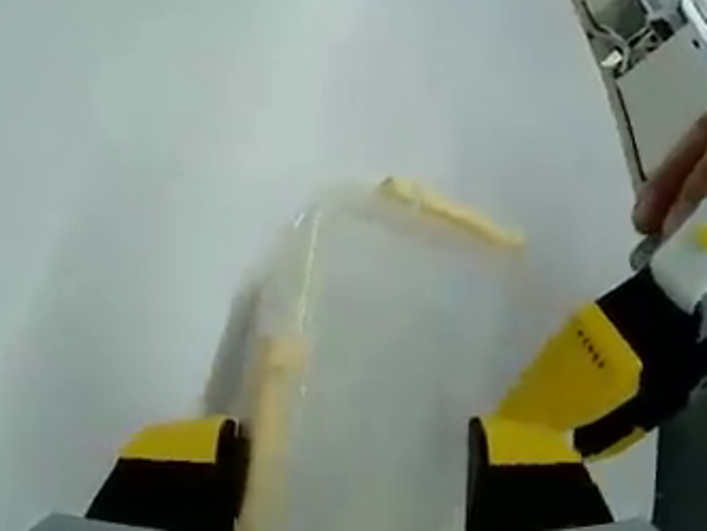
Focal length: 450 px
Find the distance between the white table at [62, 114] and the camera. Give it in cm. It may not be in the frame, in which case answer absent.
approximately 17.1 cm

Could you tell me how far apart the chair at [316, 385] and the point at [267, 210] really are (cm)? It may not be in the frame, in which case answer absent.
absent

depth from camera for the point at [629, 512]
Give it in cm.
approximately 24.8 cm

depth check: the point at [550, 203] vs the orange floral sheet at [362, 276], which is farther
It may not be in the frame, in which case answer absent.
absent

